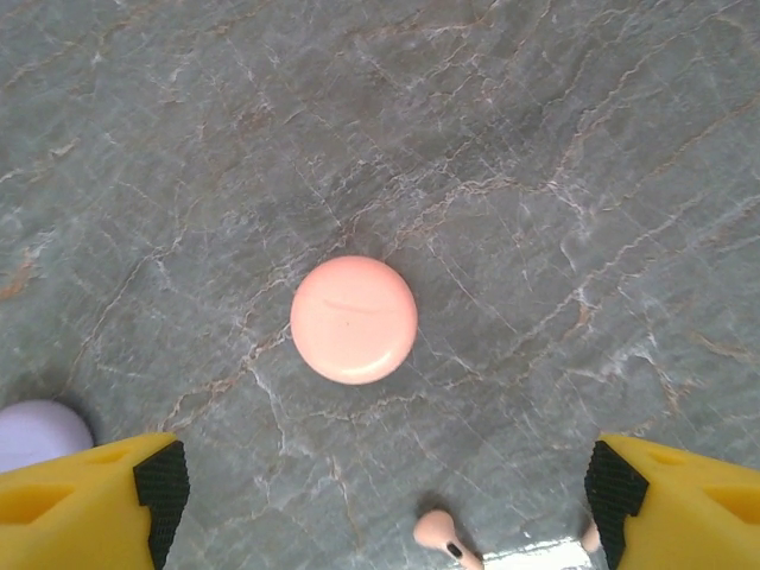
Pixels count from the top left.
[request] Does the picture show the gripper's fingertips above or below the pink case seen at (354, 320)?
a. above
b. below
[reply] b
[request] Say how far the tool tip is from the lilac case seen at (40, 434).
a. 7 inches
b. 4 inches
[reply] a
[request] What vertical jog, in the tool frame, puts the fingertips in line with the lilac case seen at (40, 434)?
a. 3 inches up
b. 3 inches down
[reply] b
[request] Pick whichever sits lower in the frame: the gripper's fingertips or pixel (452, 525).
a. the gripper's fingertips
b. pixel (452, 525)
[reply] b
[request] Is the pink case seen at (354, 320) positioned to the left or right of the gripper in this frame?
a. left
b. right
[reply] a
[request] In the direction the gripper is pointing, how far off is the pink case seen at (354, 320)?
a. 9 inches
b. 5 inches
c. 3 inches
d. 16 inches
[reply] c
